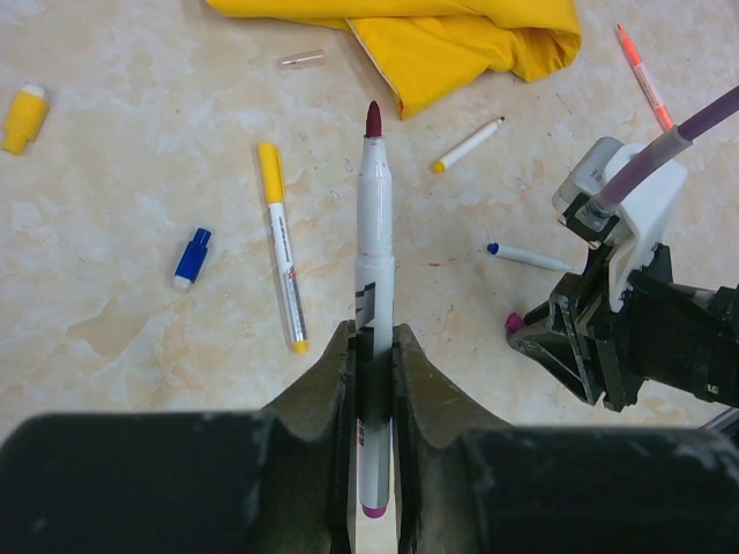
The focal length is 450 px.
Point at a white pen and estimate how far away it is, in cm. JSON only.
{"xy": [373, 266], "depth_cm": 10.6}
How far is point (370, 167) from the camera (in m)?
0.096
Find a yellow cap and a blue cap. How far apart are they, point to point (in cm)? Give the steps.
Yellow cap: at (24, 120), depth ≈ 25.1 cm
Blue cap: at (196, 251), depth ≈ 27.3 cm
Gap across the image ≈ 11.5 cm
Depth gap = 27.3 - 25.1 = 2.2 cm
Straight-line distance = √(gap across the image² + depth gap²) = √(11.5² + 2.2²) = 11.7 cm
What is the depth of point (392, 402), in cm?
12.5
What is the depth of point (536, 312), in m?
0.343
